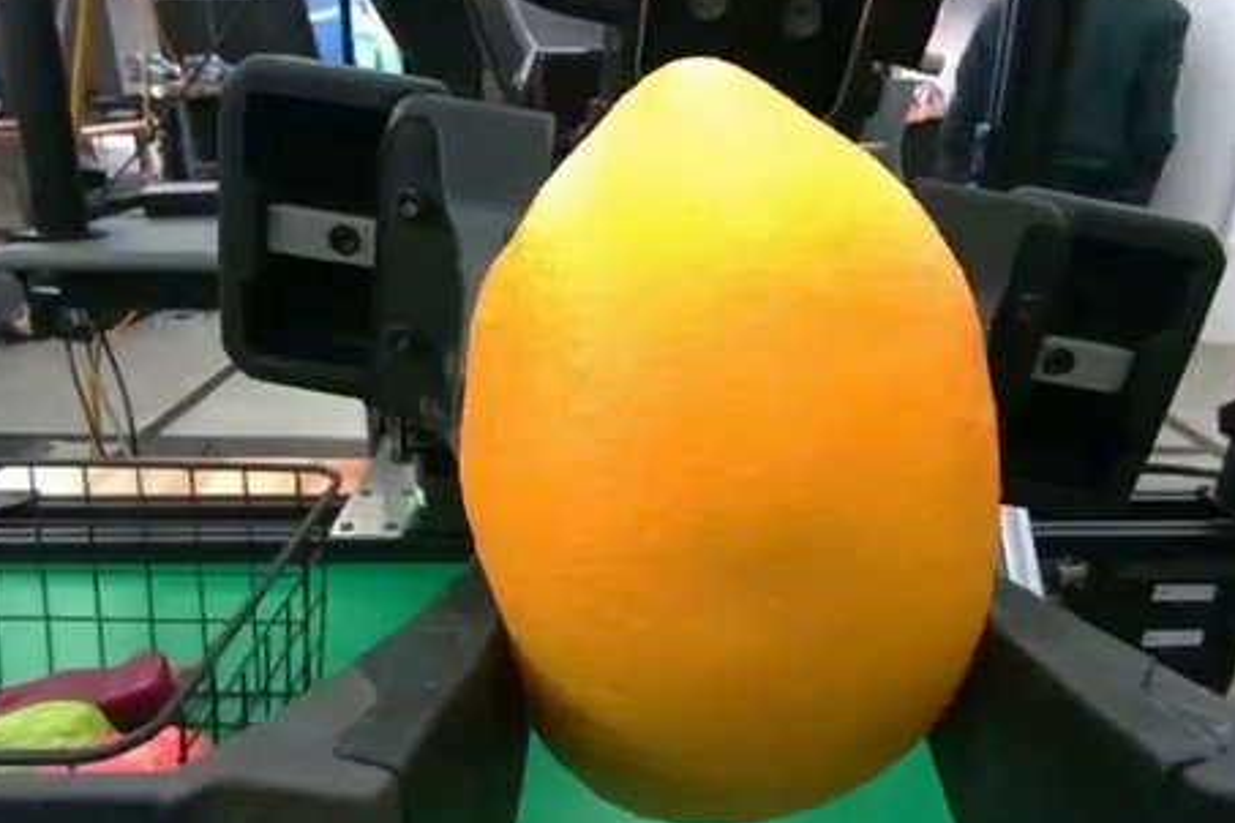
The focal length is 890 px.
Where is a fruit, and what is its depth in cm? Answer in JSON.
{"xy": [718, 442], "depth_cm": 7.2}
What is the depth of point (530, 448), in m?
0.077
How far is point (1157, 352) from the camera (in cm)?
18.2
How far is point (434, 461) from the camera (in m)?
0.616
